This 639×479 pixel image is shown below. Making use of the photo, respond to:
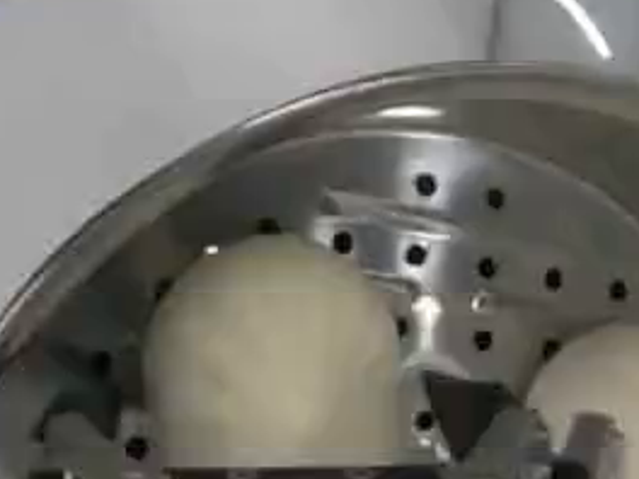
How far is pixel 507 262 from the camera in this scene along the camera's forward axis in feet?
0.866

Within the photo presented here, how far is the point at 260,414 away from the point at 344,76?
0.841ft

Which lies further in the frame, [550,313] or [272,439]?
[550,313]

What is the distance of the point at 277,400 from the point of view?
190 millimetres

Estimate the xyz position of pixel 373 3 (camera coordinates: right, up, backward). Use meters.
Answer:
(0.027, 0.124, -0.416)

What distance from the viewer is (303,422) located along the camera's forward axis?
0.189 metres

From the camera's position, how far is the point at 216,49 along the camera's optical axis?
39.1 centimetres

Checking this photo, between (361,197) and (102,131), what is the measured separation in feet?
0.576

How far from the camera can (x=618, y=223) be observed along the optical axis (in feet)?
0.896

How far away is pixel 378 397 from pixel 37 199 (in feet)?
0.748

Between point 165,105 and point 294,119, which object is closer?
point 294,119

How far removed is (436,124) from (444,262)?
0.044 m

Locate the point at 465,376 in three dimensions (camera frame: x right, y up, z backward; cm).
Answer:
(4.6, -4.3, -25.9)

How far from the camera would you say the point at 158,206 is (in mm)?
163

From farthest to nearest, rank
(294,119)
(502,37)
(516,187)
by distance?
(502,37)
(516,187)
(294,119)

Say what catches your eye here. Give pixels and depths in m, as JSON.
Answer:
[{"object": "baozi", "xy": [274, 344], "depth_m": 0.194}]

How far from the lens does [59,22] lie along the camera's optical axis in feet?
1.208

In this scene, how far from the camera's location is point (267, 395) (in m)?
0.190
